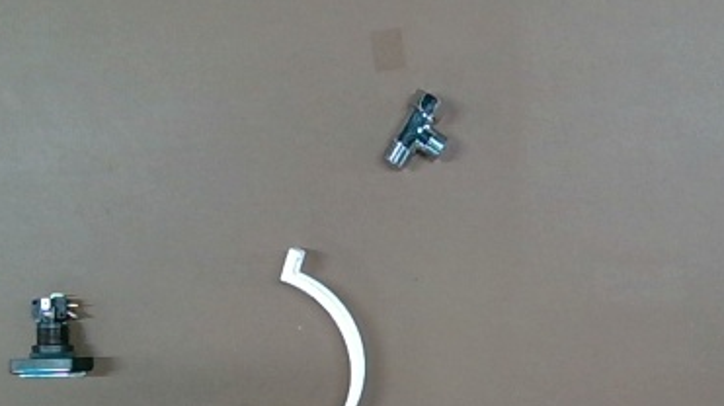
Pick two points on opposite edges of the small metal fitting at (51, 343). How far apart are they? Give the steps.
Actual size ≈ 6.6 cm
Opposite edges: (51, 293), (51, 377)
Apparent size = 377 − 293 = 84 px
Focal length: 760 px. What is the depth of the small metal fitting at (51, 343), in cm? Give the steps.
Distance = focal length × actual size ÷ apparent size = 760 × 6.6 ÷ 84 = 59.7 cm
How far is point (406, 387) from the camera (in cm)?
60.1
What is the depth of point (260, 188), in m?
0.58
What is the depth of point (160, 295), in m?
0.60
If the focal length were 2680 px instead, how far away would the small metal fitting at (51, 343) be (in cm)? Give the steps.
Distance = focal length × actual size ÷ apparent size = 2680 × 6.6 ÷ 84 = 210.6 cm
